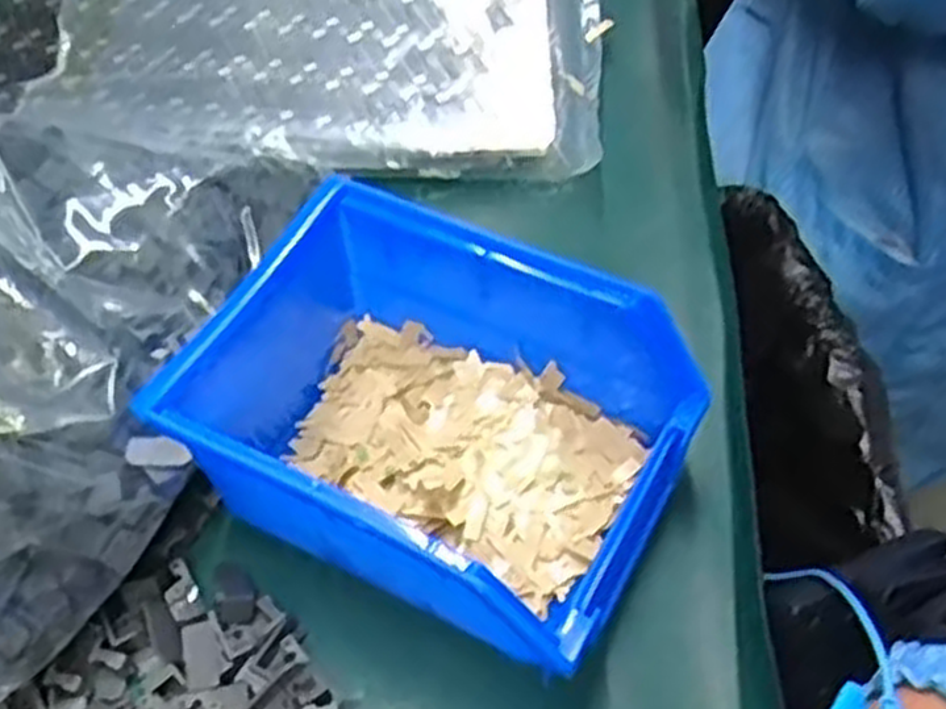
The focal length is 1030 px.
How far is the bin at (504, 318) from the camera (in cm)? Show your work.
Edge pixels: (226, 298), (659, 517)
True size ≈ 15.4 cm
Size in the image = √((659 - 226)² + (517 - 298)²) = 485 px
Depth = focal length × true size / size in the image = 1030 × 15.4 / 485 = 32.7 cm
